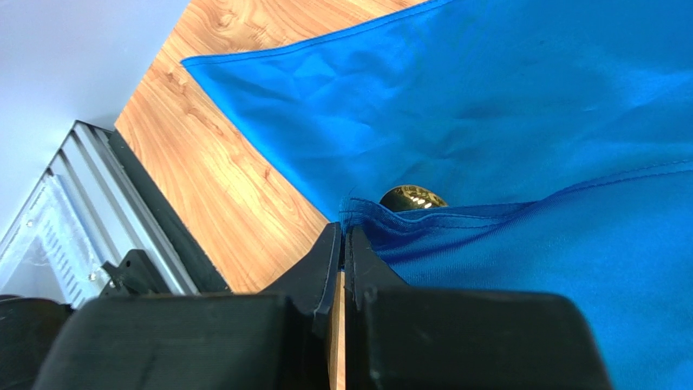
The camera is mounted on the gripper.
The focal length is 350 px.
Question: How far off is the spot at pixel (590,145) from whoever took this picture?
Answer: 18.4 cm from the camera.

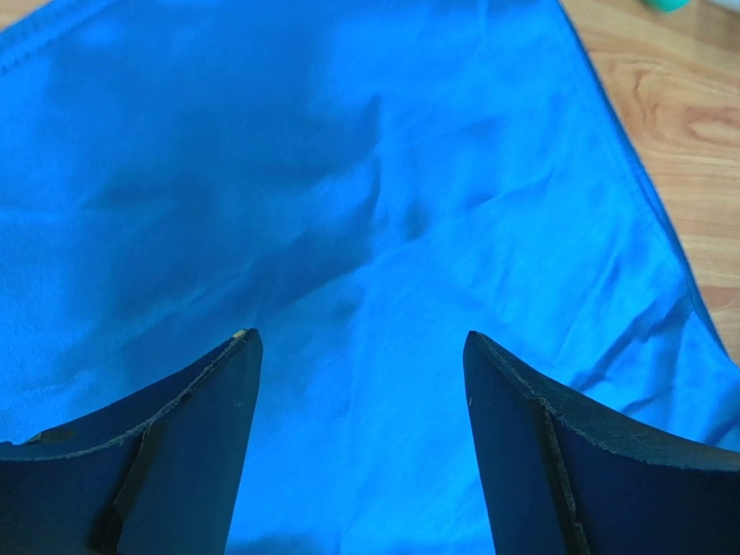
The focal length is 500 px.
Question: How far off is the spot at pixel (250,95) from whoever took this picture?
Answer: 17.5 cm from the camera.

